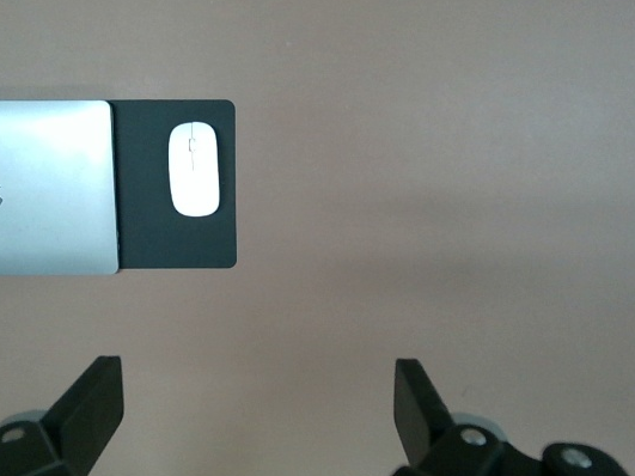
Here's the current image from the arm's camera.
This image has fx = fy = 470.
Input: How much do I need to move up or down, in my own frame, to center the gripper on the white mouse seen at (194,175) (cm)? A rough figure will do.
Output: Should be 7 cm up.
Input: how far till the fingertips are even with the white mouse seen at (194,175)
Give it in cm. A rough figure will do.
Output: The white mouse seen at (194,175): 40 cm.
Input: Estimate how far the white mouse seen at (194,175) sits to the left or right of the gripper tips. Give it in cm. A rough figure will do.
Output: About 10 cm left.
